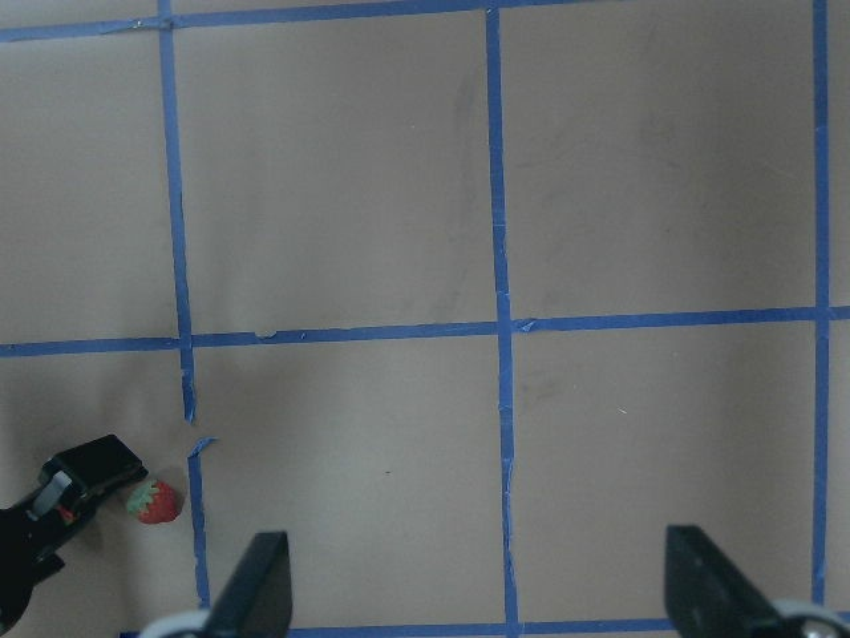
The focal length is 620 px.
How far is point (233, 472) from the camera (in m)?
0.480
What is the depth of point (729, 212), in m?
0.456
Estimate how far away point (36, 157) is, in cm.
46.6
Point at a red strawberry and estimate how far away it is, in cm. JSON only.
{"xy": [152, 501], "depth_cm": 45.6}
